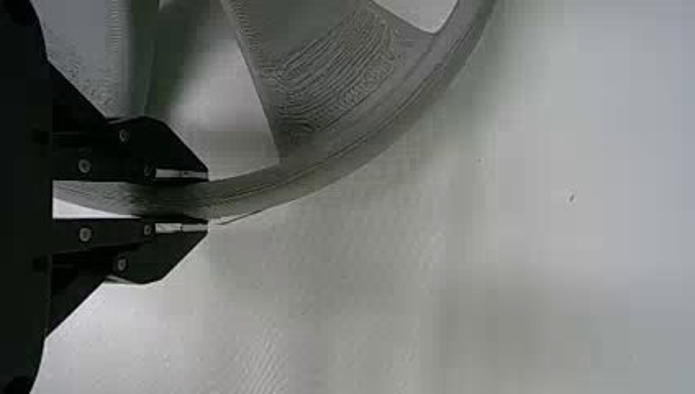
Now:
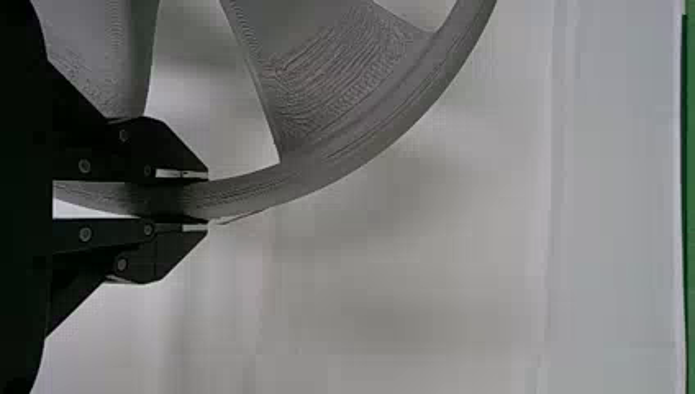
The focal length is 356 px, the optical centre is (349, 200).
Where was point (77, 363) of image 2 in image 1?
out of view
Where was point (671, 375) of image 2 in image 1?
out of view
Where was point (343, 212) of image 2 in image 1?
[554, 285]
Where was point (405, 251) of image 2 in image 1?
[670, 362]
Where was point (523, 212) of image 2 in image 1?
out of view
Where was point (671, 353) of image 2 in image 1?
out of view
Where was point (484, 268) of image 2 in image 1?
out of view
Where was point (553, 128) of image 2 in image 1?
out of view
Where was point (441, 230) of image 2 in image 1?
out of view
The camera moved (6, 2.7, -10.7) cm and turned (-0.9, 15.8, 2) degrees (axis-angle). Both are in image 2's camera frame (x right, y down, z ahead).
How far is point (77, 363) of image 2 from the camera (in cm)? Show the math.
Same point in image 1: out of view, so can't triangulate
Depth by eye ≈ 25.8 cm
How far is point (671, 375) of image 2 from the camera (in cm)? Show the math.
Same point in image 1: out of view, so can't triangulate
Depth by eye ≈ 40.2 cm
